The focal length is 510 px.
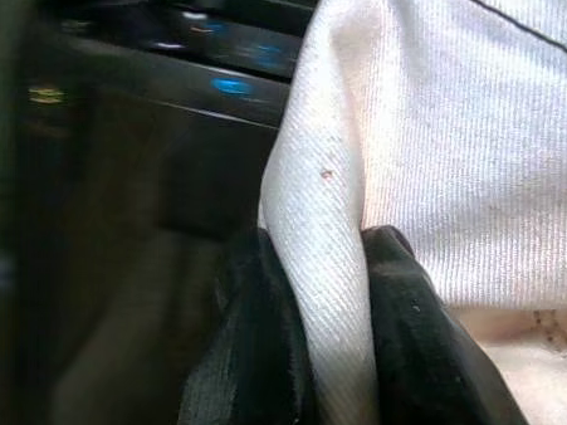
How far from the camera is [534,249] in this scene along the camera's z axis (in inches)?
3.65

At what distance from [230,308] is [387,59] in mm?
60

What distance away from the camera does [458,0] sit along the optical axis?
0.092 m

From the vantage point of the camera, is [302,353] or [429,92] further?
[429,92]

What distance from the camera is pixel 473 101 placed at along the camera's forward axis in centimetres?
9.3

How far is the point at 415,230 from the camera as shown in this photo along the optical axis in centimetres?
9.6

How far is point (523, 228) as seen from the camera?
92mm

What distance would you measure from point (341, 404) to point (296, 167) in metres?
0.035

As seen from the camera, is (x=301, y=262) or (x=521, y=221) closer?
(x=301, y=262)

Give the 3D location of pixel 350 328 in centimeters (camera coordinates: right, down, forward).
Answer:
(0.9, 1.5, 6.5)

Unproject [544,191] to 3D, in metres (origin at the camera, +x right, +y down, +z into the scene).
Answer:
(0.045, -0.004, 0.089)

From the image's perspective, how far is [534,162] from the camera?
0.288 ft

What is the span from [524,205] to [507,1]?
0.035 meters

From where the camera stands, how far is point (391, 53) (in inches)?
3.91

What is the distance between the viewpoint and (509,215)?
0.302ft

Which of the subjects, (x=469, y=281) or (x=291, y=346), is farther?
(x=469, y=281)

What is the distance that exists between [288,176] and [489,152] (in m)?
0.039

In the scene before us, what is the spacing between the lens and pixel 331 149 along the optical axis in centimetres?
7.9

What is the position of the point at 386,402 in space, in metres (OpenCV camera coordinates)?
(0.012, 0.023, 0.061)
